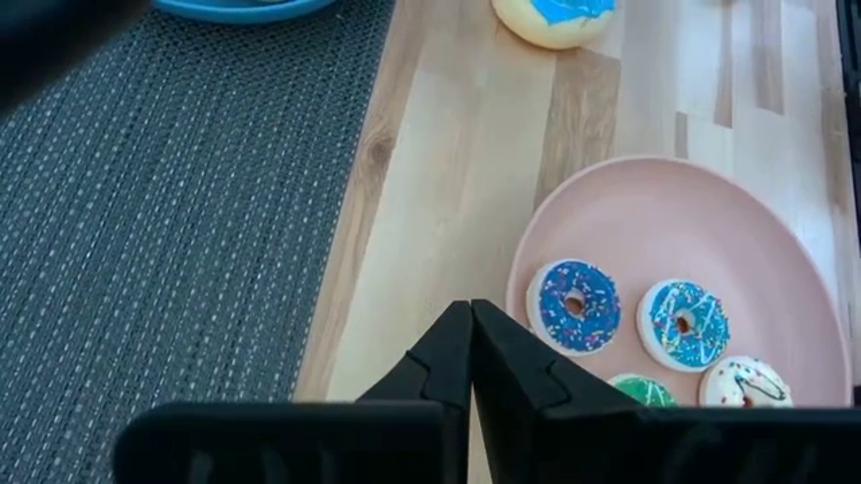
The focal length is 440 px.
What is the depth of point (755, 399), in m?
0.22
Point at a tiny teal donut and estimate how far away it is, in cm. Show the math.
Position in the image: (682, 324)
Edges: (643, 300), (723, 353)
Size in the image = sqrt((723 - 643)^2 + (353 - 300)^2) = 96 px
True size ≈ 4.8 cm
Distance = focal length * true size / size in the image = 440 * 4.8 / 96 = 22.0 cm
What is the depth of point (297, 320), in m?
0.21
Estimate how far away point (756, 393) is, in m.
0.22
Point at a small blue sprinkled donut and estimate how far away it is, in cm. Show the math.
Position in the image: (572, 297)
Edges: (528, 307), (619, 307)
Size in the image = 619 - 528 = 91 px
True size ≈ 4.8 cm
Distance = focal length * true size / size in the image = 440 * 4.8 / 91 = 23.2 cm
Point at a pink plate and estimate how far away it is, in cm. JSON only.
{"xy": [647, 215], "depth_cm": 25.9}
